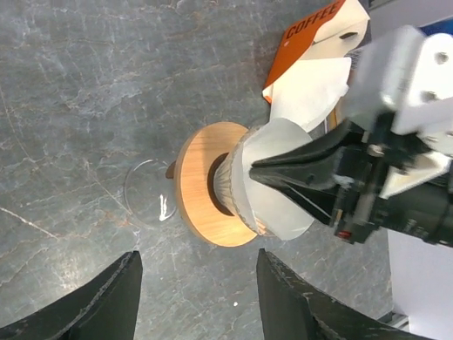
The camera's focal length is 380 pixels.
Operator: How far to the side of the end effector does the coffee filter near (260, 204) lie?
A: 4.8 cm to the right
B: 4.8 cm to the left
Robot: A
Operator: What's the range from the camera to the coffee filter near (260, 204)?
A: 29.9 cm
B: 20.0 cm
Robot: A
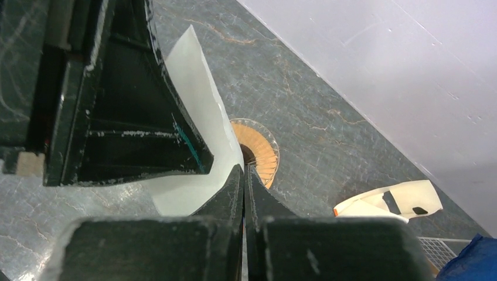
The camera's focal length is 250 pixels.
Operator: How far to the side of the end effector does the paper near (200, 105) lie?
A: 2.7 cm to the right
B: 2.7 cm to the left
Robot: B
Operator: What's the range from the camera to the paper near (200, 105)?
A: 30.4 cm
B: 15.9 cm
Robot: B
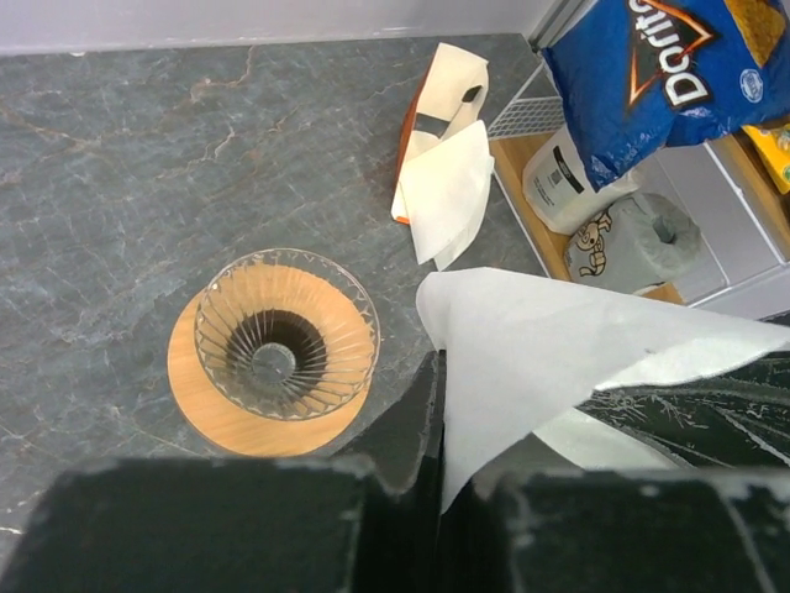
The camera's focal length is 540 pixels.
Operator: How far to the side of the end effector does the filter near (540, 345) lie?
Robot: 1.9 cm to the right.
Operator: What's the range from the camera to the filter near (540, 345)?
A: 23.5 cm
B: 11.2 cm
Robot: B
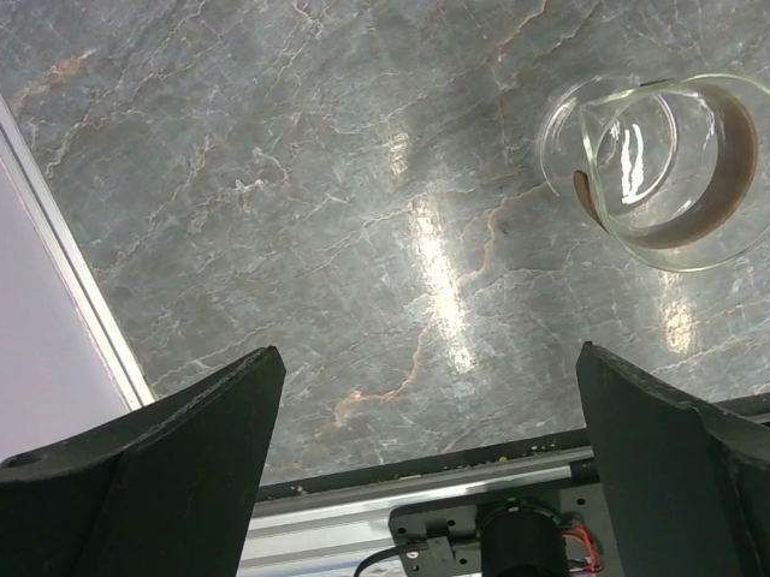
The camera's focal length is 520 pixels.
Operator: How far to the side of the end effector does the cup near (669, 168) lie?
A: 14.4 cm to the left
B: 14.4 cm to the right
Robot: B
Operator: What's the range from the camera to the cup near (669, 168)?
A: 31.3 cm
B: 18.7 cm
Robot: A
